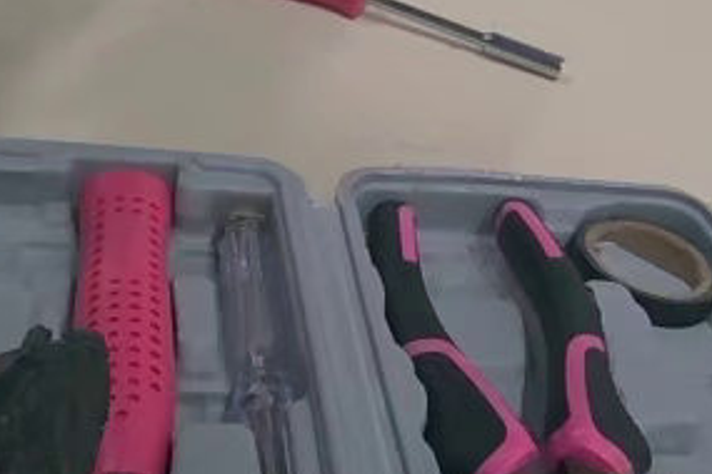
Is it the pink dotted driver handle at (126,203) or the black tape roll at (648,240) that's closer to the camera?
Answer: It looks like the pink dotted driver handle is nearer.
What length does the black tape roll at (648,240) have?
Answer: It's about 4.5 centimetres long.
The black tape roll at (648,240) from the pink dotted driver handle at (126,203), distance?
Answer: Roughly 15.5 centimetres in a straight line.
